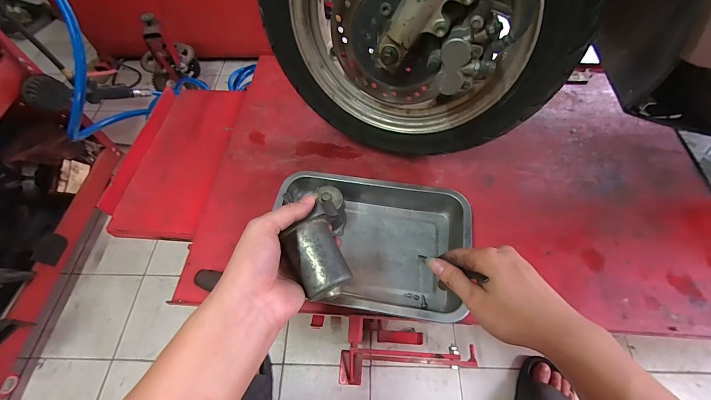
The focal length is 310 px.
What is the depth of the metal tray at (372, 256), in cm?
49.3
